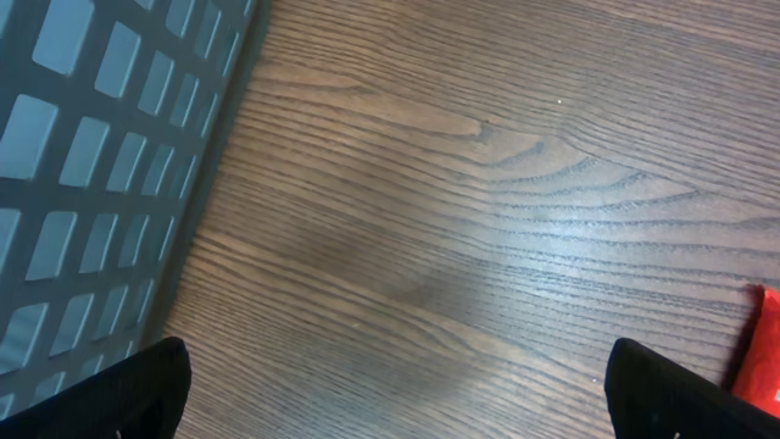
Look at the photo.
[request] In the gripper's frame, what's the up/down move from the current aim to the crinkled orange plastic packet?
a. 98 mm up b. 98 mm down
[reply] b
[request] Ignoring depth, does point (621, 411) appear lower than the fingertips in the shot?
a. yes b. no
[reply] a
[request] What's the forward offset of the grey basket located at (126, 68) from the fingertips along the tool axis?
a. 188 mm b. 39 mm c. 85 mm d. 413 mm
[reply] c
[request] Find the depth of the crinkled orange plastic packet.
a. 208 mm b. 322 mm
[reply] a
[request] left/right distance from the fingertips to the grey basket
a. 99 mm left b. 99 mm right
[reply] a
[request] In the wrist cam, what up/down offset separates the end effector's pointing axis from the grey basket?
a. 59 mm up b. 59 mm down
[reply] a
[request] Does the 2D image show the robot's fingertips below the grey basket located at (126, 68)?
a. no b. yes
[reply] b
